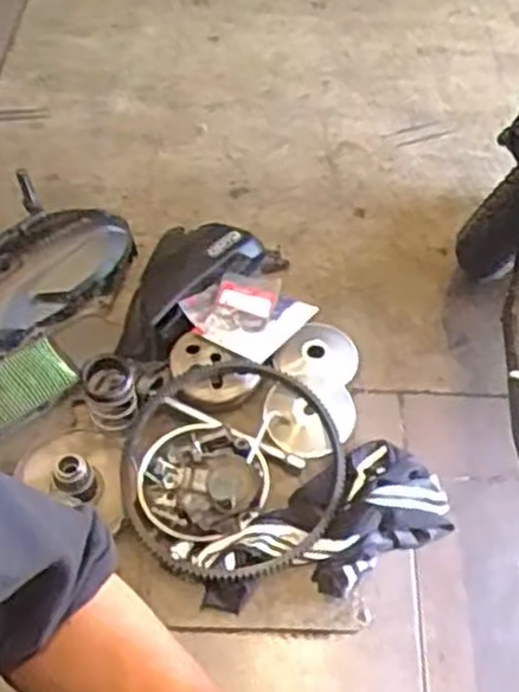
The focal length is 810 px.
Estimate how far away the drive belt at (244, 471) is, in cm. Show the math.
Endpoints: (120, 471), (346, 471)
True size: about 27.7 cm
Size in pixels = 346 - 120 = 226 px
Depth = focal length * true size / size in pixels = 810 * 27.7 / 226 = 99.3 cm
